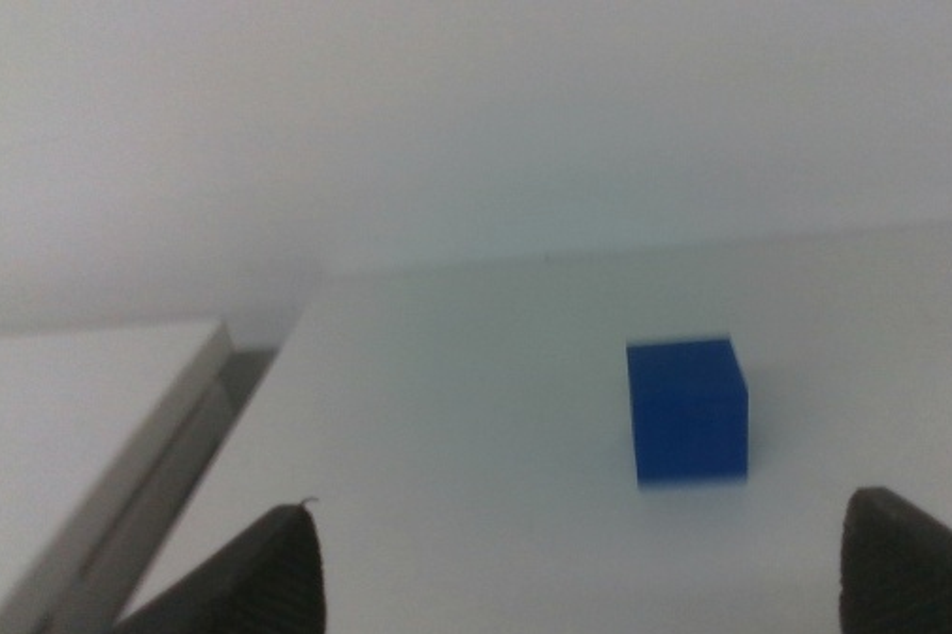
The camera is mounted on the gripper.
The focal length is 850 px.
forward reach from the fingertips to the blue cube (millimetres) = 235
the blue cube lateral offset from the jaws (millimetres; use signs: + is right) = 53
